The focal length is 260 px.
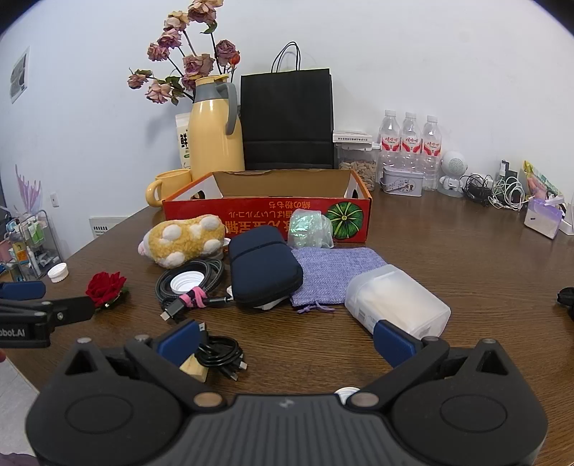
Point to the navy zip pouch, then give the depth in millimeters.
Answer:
(264, 271), 265 millimeters

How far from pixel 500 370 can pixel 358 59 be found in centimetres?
83.3

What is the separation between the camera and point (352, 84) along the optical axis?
0.644 m

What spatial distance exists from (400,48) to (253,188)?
0.615 m

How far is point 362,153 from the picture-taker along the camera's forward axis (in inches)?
24.54

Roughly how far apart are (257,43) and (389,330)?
0.886 metres

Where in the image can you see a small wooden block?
[194,369]

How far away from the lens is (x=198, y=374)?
0.186 m

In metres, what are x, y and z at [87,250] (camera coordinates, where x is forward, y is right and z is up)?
(0.424, -0.399, 0.018)

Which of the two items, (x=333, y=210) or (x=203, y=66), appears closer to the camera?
(x=333, y=210)

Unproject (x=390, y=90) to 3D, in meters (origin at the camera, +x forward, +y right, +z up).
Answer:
(0.626, 0.303, 0.493)

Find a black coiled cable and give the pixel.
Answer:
[221,357]

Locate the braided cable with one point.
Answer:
[214,276]

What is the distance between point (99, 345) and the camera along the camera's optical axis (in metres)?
0.219

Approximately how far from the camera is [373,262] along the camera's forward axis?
0.335 meters

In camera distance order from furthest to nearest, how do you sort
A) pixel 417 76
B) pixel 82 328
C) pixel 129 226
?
pixel 417 76, pixel 129 226, pixel 82 328

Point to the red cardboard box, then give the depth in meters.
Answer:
[267, 212], 0.387 meters

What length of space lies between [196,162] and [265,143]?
0.202m

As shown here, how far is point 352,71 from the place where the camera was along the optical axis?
0.624m

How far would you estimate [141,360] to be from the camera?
0.227 feet

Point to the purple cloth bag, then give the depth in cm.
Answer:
(337,272), 30.4 cm

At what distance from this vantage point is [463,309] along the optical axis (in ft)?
0.824

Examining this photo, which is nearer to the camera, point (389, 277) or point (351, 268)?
point (389, 277)
